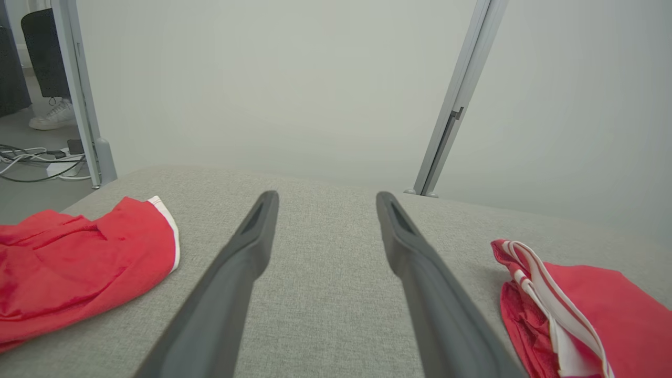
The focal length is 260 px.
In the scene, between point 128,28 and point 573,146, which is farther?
point 573,146

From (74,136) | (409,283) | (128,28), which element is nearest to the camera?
(409,283)

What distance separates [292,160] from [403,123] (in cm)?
33.5

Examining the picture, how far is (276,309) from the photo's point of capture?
8.98 inches

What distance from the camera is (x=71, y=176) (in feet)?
3.184

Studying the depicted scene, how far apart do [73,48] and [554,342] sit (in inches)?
45.07

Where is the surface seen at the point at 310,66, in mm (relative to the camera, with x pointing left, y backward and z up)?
(65, -652, 292)

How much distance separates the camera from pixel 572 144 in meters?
0.705

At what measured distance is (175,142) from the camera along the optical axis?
0.764 m

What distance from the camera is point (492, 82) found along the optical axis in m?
0.649

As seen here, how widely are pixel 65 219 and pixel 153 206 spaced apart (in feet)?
0.275

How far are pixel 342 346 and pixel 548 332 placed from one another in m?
0.181

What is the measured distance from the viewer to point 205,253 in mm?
272

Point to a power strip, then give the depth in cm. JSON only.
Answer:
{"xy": [62, 169], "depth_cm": 98.9}

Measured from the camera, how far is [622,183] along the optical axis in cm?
74.6

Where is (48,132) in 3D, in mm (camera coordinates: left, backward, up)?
(1521, -1285, 266)

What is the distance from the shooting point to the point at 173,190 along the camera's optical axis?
380 mm

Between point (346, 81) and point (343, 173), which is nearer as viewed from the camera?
point (346, 81)
